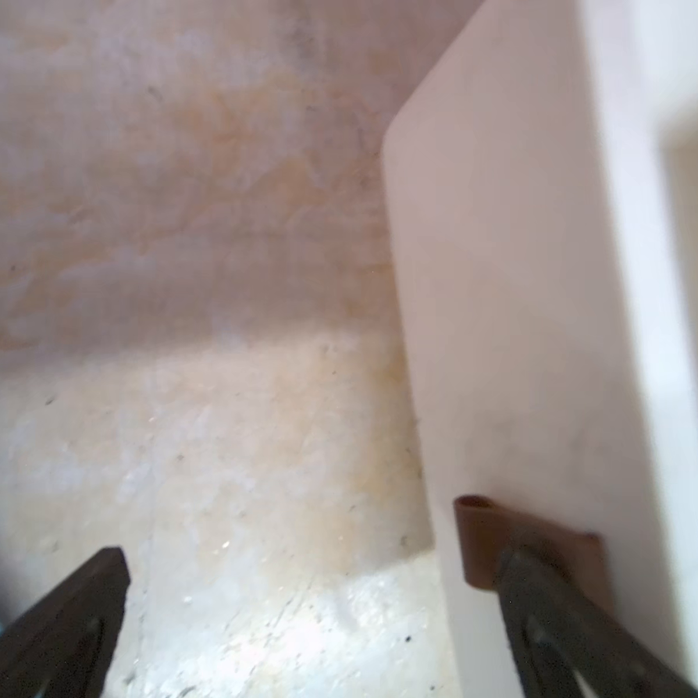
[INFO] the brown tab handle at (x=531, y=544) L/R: right
